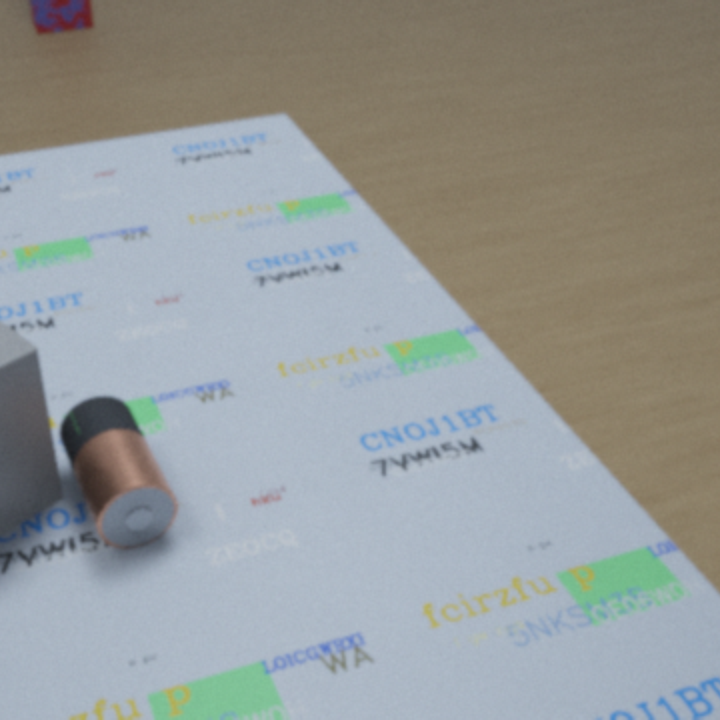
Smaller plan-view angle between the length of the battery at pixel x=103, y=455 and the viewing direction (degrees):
29
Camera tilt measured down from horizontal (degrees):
36
